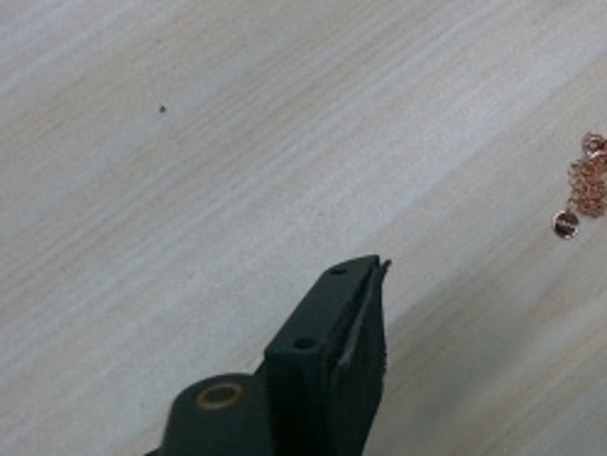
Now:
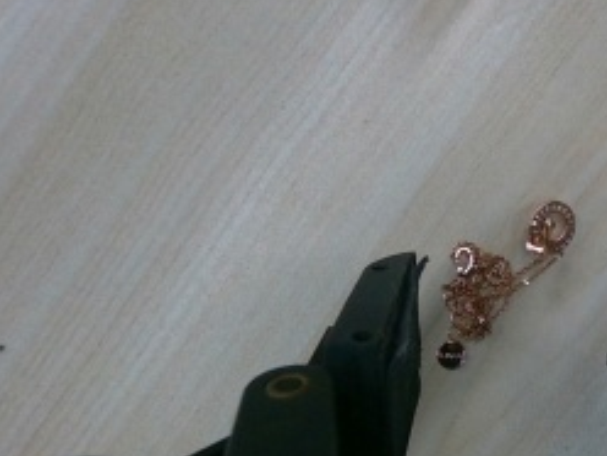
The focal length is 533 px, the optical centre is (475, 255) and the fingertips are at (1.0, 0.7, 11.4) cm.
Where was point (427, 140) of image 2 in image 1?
[580, 46]
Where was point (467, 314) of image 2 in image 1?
[588, 191]
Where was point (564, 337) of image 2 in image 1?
out of view
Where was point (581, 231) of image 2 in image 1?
out of view
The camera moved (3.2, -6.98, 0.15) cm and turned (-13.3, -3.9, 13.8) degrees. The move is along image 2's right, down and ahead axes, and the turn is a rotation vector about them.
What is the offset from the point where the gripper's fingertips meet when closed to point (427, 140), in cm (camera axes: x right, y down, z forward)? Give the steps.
Match in image 1: (580, 46)
Lens distortion: small
With the camera's turn undone = (580, 46) rotated by (13.3, 3.9, -13.8) degrees = (558, -146)
Shift in y = -146 - 140 = -286 px
Pixels from centre = -146 - 255 = -401 px
Depth = (focal length * move down - pixels from centre * move ahead) / shift = (533 * (-6.98) - (-401) * 0.15) / (-286) = (-3720.34 - (-60.15)) / (-286) = -3660.19 / (-286) = 12.8 cm
Right of the camera = (x - centre x) * depth / focal length = (427 - 475) * 12.8 / 533 = -1.2 cm
Down from the camera = (y - centre y) * depth / focal length = (140 - 255) * 12.8 / 533 = -2.8 cm
From the fingertips = (right, down, depth) - fingertips = (-1.2, -2.8, 12.8) - (1.0, 0.7, 11.4) = (-2.2, -3.5, 1.4) cm
Between the fingers? no
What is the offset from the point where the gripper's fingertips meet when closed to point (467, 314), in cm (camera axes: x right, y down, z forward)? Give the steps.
Match in image 1: (588, 191)
Lens distortion: small
With the camera's turn undone = (588, 191) rotated by (13.3, 3.9, -13.8) degrees = (599, 26)
Shift in y = 26 - 314 = -288 px
Pixels from centre = 26 - 255 = -229 px
Depth = (focal length * move down - pixels from centre * move ahead) / shift = (533 * (-6.98) - (-229) * 0.15) / (-288) = (-3720.34 - (-34.35)) / (-288) = -3685.99 / (-288) = 12.8 cm
Right of the camera = (x - centre x) * depth / focal length = (467 - 475) * 12.8 / 533 = -0.2 cm
Down from the camera = (y - centre y) * depth / focal length = (314 - 255) * 12.8 / 533 = 1.4 cm
From the fingertips = (right, down, depth) - fingertips = (-0.2, 1.4, 12.8) - (1.0, 0.7, 11.4) = (-1.2, 0.7, 1.4) cm
Between the fingers? maybe
